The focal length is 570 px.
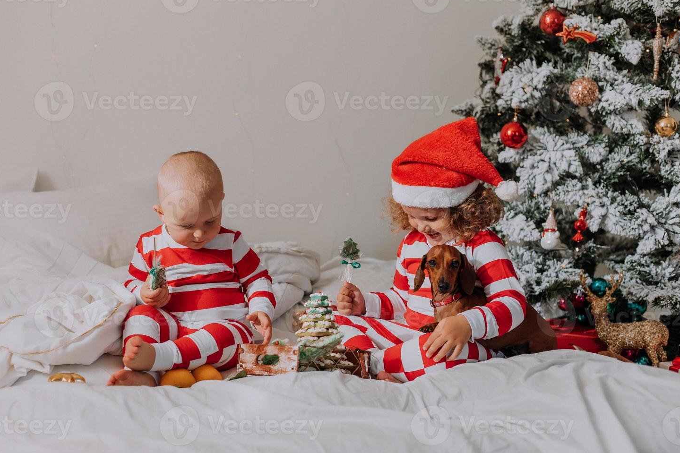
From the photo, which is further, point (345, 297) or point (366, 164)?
point (366, 164)

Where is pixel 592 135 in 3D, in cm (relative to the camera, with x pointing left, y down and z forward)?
(-86, -31, 195)

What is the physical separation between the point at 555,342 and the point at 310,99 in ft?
4.72

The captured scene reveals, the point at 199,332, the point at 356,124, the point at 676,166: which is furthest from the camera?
the point at 356,124

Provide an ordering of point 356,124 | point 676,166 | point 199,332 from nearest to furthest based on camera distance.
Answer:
point 199,332
point 676,166
point 356,124

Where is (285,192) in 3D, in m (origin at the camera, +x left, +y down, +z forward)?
(0.23, -0.14, 2.40)

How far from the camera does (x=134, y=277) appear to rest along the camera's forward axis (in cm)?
139

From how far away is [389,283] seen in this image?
6.29 feet

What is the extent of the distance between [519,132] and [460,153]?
75 cm

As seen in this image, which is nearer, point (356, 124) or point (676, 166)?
point (676, 166)

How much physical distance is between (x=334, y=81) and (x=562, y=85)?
0.91 meters

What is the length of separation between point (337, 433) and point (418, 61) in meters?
1.90

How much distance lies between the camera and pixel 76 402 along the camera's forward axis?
3.00 ft

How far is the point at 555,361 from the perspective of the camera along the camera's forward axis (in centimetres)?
119

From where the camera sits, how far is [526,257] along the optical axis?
6.60ft

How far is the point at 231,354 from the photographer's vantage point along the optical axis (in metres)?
1.29

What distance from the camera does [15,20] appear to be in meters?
2.08

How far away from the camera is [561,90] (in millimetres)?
1951

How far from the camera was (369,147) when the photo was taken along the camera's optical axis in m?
2.47

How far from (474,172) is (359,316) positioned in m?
0.47

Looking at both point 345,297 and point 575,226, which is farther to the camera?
point 575,226

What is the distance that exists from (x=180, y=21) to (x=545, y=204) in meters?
1.53

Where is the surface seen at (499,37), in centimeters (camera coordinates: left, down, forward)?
(-68, -81, 242)
